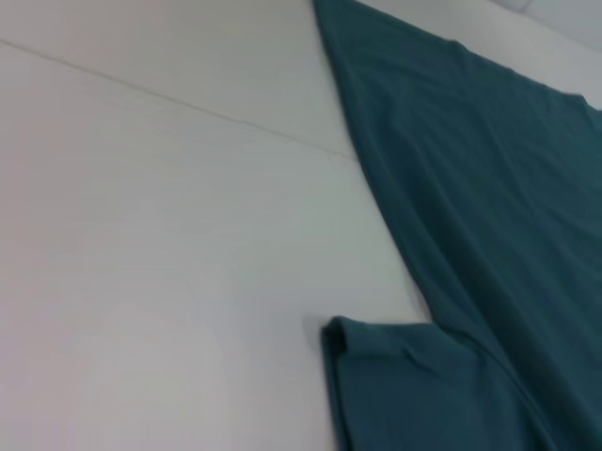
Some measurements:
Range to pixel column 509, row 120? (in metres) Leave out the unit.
0.553

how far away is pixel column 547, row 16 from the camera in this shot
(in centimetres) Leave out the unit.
95.6

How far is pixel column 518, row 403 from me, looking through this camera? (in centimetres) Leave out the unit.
27.7

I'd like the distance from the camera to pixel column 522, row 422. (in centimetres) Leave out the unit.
27.1

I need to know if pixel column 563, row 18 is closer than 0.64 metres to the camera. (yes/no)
no

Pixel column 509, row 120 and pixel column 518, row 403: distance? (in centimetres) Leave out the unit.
34.8

